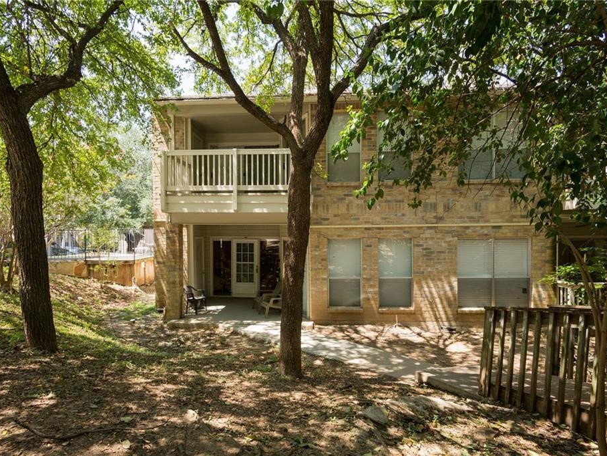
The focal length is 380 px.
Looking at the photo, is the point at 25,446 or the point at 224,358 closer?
the point at 25,446

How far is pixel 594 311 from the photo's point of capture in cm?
341

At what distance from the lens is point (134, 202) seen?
3934 centimetres

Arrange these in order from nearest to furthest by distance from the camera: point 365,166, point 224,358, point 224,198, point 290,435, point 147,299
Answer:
point 290,435 → point 365,166 → point 224,358 → point 224,198 → point 147,299

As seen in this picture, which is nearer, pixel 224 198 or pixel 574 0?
pixel 574 0

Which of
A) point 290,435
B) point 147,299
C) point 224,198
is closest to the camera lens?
point 290,435

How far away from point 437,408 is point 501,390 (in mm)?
1079

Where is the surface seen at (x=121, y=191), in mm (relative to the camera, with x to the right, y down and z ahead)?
(-18718, -3752, 39192)

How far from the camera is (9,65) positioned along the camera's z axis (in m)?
7.43

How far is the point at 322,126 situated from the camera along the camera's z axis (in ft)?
19.0

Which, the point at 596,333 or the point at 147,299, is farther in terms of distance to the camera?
the point at 147,299

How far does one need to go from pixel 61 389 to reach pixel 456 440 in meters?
4.35

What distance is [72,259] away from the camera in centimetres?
1772

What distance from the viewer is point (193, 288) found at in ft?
38.2

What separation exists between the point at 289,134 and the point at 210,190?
4.19 metres

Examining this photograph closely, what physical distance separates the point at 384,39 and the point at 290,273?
3.48 meters

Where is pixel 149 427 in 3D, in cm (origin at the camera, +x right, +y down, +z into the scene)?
(-149, 192, 368)

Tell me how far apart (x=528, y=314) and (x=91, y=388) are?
5.40m

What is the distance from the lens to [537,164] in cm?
458

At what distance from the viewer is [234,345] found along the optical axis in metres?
8.31

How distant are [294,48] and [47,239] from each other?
13.2 meters

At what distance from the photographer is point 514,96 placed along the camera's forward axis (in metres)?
5.10

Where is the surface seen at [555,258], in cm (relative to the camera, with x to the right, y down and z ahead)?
(649, 78, 1003)
